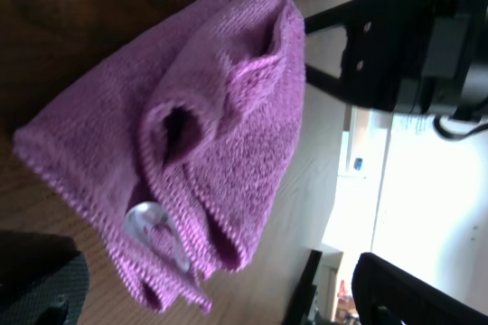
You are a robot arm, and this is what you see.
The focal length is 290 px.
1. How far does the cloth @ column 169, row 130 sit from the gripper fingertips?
46 mm
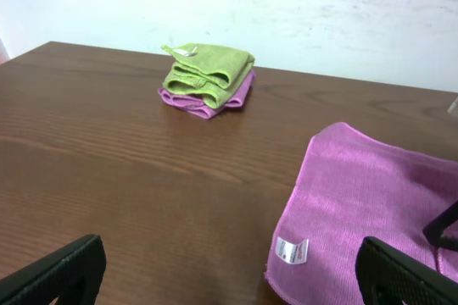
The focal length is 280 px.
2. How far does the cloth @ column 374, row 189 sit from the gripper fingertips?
296 mm
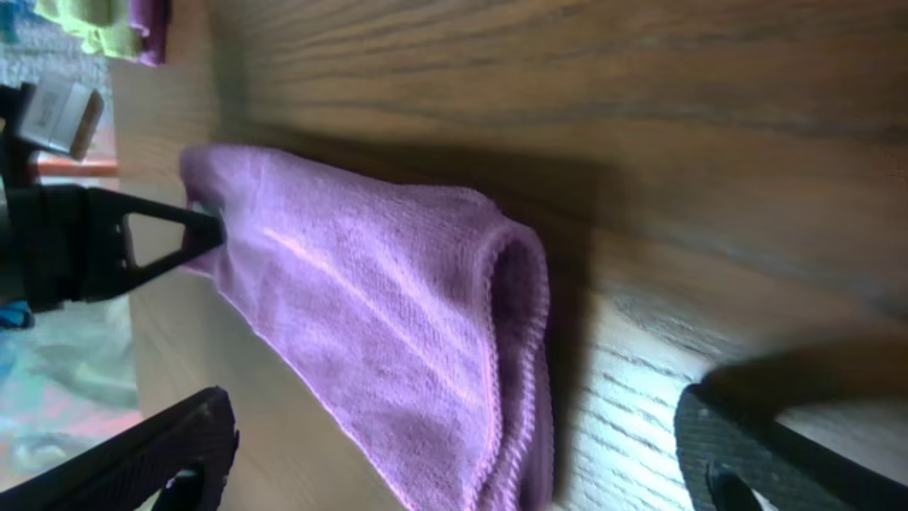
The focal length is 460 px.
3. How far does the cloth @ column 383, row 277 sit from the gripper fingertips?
66 mm
